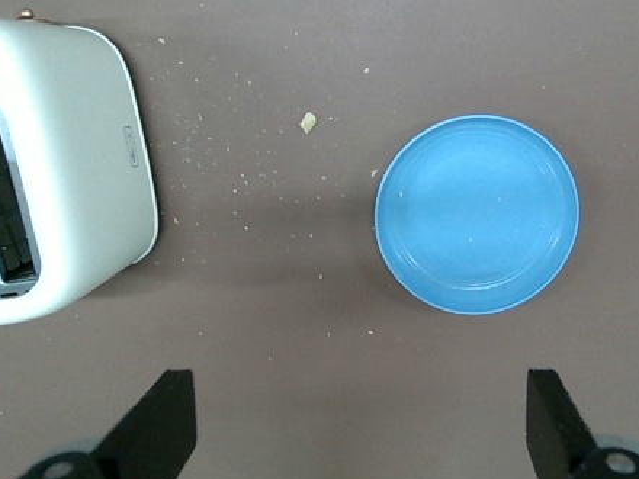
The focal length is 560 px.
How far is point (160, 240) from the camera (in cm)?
56.4
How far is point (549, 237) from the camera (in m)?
0.562
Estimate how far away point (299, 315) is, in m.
0.582
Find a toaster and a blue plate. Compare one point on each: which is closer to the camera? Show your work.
Toaster: at (34, 108), depth: about 38.6 cm
Blue plate: at (475, 209), depth: about 56.3 cm
Compare the depths: 38.6 < 56.3
Closer: toaster
